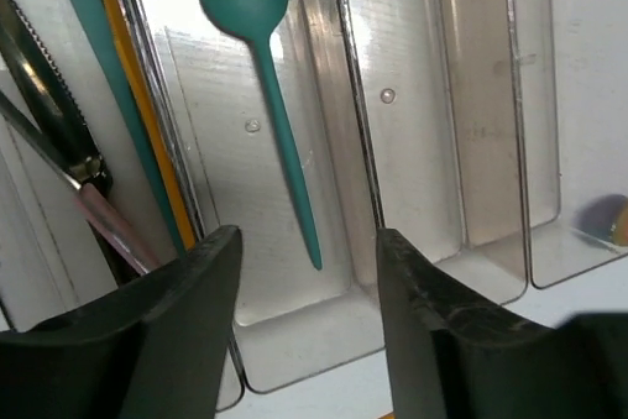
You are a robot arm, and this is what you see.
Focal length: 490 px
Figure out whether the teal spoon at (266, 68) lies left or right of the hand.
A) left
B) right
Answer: A)
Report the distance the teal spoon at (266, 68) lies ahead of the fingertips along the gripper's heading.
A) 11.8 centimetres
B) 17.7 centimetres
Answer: A)
